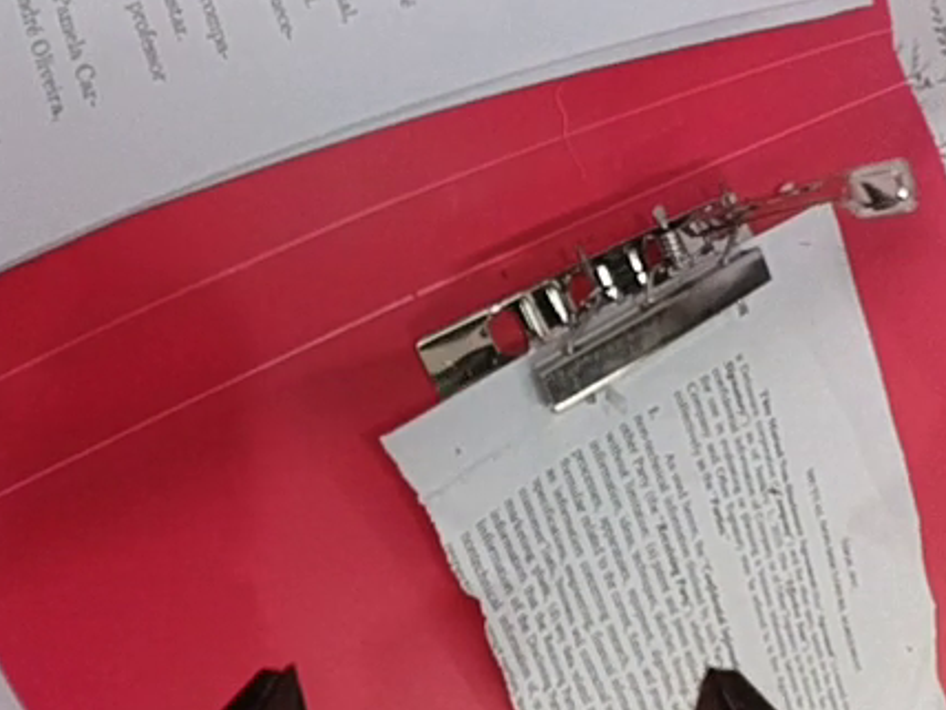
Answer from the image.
Should someone push the folder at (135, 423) leftward, as the camera sees it, to bring it within the gripper's reach? no
For a vector drawn from the metal clip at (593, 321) to the folder in image coordinates, does its horizontal component point right or left? left
